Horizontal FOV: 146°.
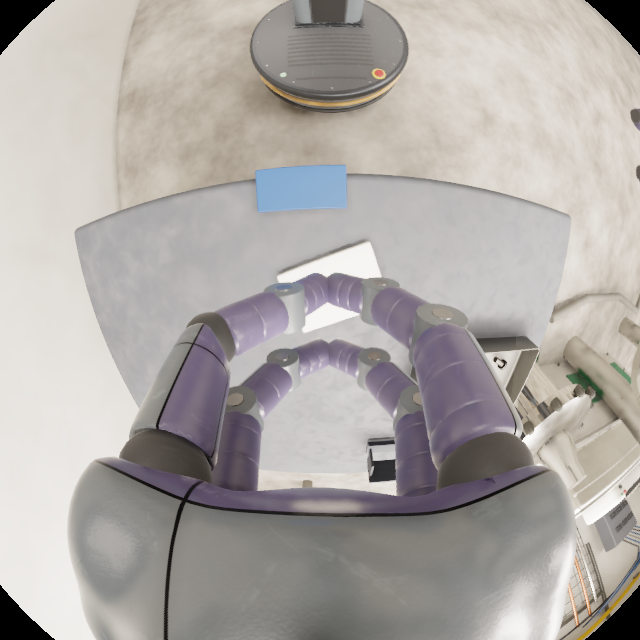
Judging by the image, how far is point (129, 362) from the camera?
0.45 metres

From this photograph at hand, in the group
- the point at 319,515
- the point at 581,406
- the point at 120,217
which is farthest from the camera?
the point at 581,406

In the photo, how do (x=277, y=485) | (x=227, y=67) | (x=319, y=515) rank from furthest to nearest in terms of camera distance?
(x=277, y=485), (x=227, y=67), (x=319, y=515)

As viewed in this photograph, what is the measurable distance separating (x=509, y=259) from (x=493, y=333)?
14.1 cm

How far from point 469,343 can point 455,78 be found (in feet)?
4.75

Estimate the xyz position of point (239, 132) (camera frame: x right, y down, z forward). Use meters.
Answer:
(-0.363, -0.846, 0.868)

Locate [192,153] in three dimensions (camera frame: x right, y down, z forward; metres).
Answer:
(-0.609, -0.795, 0.902)

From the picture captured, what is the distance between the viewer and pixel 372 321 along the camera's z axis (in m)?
0.12

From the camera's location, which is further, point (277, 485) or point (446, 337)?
point (277, 485)

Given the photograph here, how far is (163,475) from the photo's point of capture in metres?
0.03

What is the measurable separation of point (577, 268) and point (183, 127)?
8.239ft

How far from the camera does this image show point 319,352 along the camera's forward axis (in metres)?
0.15

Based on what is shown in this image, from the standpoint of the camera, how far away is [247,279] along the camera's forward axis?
1.181 feet

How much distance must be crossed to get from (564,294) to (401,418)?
1.96m

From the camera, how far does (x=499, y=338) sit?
1.257 ft

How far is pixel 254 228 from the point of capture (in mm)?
325

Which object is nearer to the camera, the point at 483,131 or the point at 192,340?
the point at 192,340

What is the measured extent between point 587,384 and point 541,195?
4.760 ft

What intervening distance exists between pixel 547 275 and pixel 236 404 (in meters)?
0.53

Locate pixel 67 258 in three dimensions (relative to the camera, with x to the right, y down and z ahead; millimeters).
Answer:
(-1150, -280, 698)

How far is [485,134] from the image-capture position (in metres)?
0.79

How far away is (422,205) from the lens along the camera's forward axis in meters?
0.30

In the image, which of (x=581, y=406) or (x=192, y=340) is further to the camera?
(x=581, y=406)
